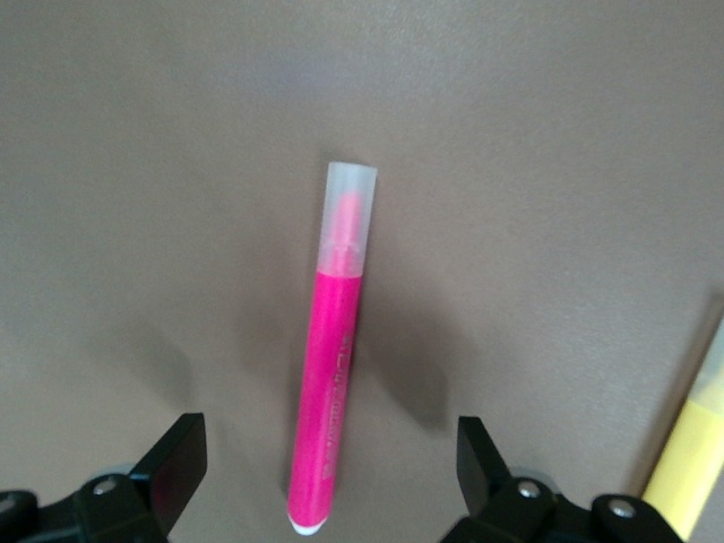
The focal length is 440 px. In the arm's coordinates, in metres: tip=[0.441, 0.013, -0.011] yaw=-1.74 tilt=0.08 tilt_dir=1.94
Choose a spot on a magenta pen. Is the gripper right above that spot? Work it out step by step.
Magenta pen: at (351, 181)
Spot straight below the gripper: (335, 432)
Error right in the picture ≈ 0.009 m
Error up in the picture ≈ 0.092 m
Picture right, in the arm's axes = (cos(yaw), sin(yaw)) = (cos(-1.74), sin(-1.74)) = (-0.168, -0.986)
Picture up, in the arm's axes = (-sin(yaw), cos(yaw)) = (0.986, -0.168)
Move = error right * picture right + error up * picture up = 0.009 * (-0.168, -0.986) + 0.092 * (0.986, -0.168) = (0.089, -0.024) m
New position = tip + move = (0.441, 0.013) + (0.089, -0.024) = (0.530, -0.011) m
Length of the move = sqrt(0.089^2 + (-0.024)^2) = 0.092 m
Lined up (within 0.02 m)? 0.092 >= 0.02, so no
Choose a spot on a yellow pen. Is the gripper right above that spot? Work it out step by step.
Yellow pen: at (684, 475)
Spot straight below the gripper: (335, 432)
Error right in the picture ≈ 0.119 m
Error up in the picture ≈ -0.006 m
Picture right, in the arm's axes = (cos(yaw), sin(yaw)) = (cos(-1.74), sin(-1.74)) = (-0.168, -0.986)
Picture up, in the arm's axes = (-sin(yaw), cos(yaw)) = (0.986, -0.168)
Move = error right * picture right + error up * picture up = 0.119 * (-0.168, -0.986) + (-0.006) * (0.986, -0.168) = (-0.026, -0.116) m
New position = tip + move = (0.441, 0.013) + (-0.026, -0.116) = (0.415, -0.103) m
Length of the move = sqrt((-0.026)^2 + (-0.116)^2) = 0.119 m
Lined up (within 0.02 m)? 0.119 >= 0.02, so no
